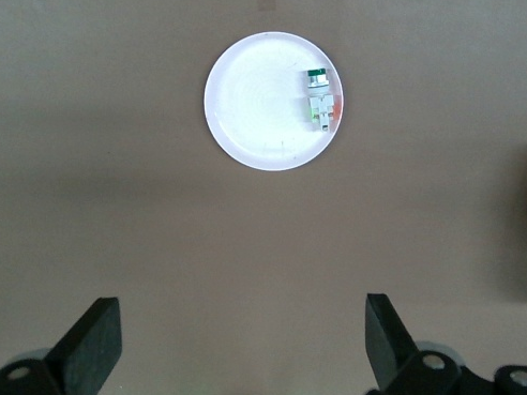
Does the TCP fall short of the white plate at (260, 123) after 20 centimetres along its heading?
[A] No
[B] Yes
[B] Yes
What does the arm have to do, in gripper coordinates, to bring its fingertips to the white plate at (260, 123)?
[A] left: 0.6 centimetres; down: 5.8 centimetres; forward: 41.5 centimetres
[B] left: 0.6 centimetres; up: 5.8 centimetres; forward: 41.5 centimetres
[B] left: 0.6 centimetres; up: 5.8 centimetres; forward: 41.5 centimetres
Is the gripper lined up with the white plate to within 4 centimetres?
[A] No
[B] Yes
[A] No
